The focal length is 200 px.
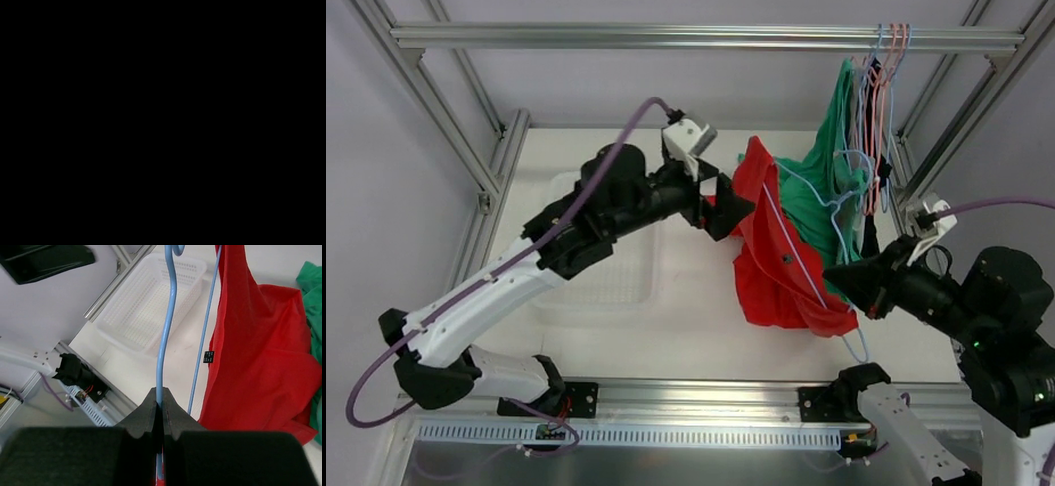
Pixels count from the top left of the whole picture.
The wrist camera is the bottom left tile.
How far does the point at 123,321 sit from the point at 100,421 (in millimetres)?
363

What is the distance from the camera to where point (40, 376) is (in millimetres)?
840

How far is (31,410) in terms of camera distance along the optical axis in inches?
30.72

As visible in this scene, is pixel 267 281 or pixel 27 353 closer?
pixel 27 353

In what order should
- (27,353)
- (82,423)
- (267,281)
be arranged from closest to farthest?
(27,353) < (267,281) < (82,423)

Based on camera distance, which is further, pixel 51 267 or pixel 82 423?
pixel 82 423

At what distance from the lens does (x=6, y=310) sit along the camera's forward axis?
0.68 meters

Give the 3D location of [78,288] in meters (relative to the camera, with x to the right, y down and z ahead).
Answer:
(-0.348, -0.333, 0.813)

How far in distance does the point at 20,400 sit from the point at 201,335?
2.560 feet

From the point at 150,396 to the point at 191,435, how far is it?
0.292ft

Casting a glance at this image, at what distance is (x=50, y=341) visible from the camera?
0.82m

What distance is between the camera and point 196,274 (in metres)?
0.61

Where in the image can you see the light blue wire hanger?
(162,360)

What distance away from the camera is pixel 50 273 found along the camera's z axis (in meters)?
0.20

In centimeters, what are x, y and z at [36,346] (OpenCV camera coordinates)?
(-52.3, -8.9, 81.3)

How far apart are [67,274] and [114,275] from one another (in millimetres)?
210

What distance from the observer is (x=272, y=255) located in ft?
2.00

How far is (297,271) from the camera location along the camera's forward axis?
0.56m
